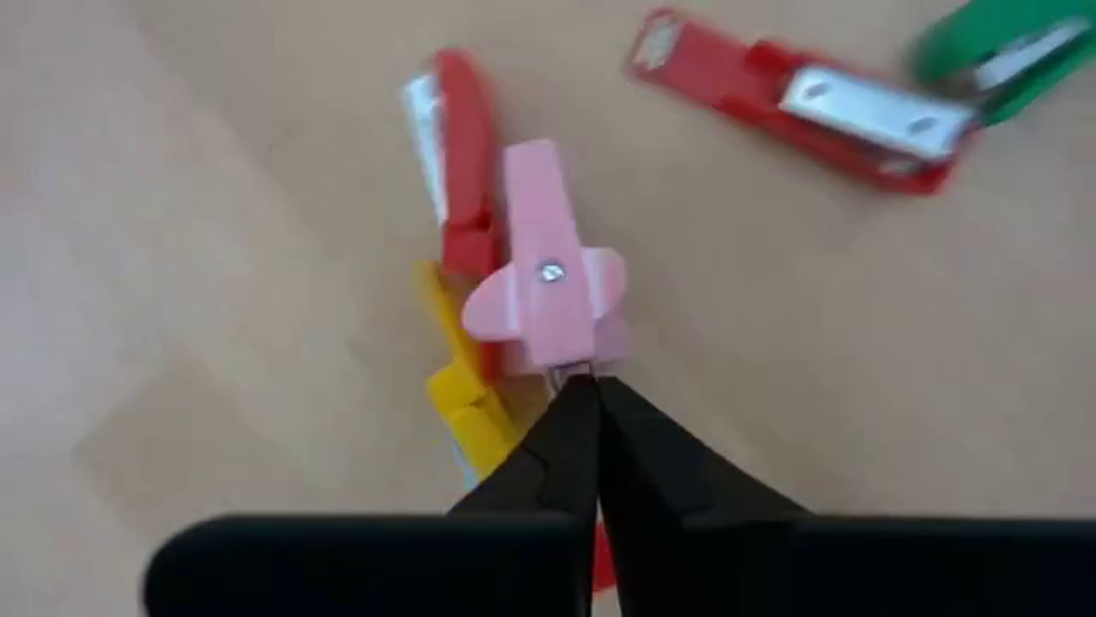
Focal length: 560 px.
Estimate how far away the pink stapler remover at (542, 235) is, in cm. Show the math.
Real size ~ 4.9 cm
Endpoints: (540, 141), (546, 371)
Apparent size = sqrt((546 - 540)**2 + (371 - 141)**2) = 230 px
Distance from the camera = focal length * real size / apparent size = 560 * 4.9 / 230 = 11.9 cm
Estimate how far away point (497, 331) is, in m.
0.114
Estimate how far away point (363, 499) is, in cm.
14.1
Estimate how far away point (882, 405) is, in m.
0.129
